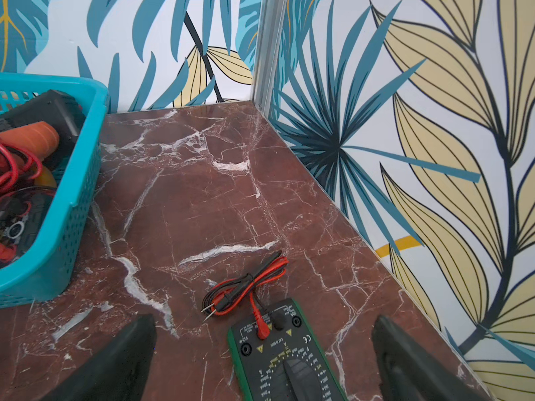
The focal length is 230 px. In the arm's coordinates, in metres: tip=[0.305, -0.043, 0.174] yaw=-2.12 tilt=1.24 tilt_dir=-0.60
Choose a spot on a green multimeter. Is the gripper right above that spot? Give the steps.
Green multimeter: at (282, 368)
Going straight down, the gripper lands at: (237, 381)
Offset right in the picture ~ 0.039 m
Offset up in the picture ~ 0.009 m
Picture right, in the arm's axes = (cos(yaw), sin(yaw)) = (cos(-2.12), sin(-2.12)) = (-0.522, -0.853)
Picture up, in the arm's axes = (-sin(yaw), cos(yaw)) = (0.853, -0.522)
Move = offset right * picture right + offset up * picture up = 0.039 * (-0.522, -0.853) + 0.009 * (0.853, -0.522) = (-0.013, -0.038) m
Goal = tip + move = (0.305, -0.043) + (-0.013, -0.038) = (0.292, -0.081) m
Length of the move = sqrt((-0.013)**2 + (-0.038)**2) = 0.040 m
Lined up (within 0.02 m)? 0.040 >= 0.02, so no
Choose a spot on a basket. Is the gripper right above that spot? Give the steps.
Basket: at (43, 280)
Going straight down, the gripper lands at: (237, 381)
Offset right in the picture ~ -0.170 m
Offset up in the picture ~ 0.054 m
Picture right, in the arm's axes = (cos(yaw), sin(yaw)) = (cos(-2.12), sin(-2.12)) = (-0.522, -0.853)
Picture up, in the arm's axes = (-sin(yaw), cos(yaw)) = (0.853, -0.522)
Move = offset right * picture right + offset up * picture up = -0.170 * (-0.522, -0.853) + 0.054 * (0.853, -0.522) = (0.135, 0.117) m
Goal = tip + move = (0.305, -0.043) + (0.135, 0.117) = (0.440, 0.074) m
Length of the move = sqrt(0.135**2 + 0.117**2) = 0.179 m
Lined up (within 0.02 m)? 0.179 >= 0.02, so no
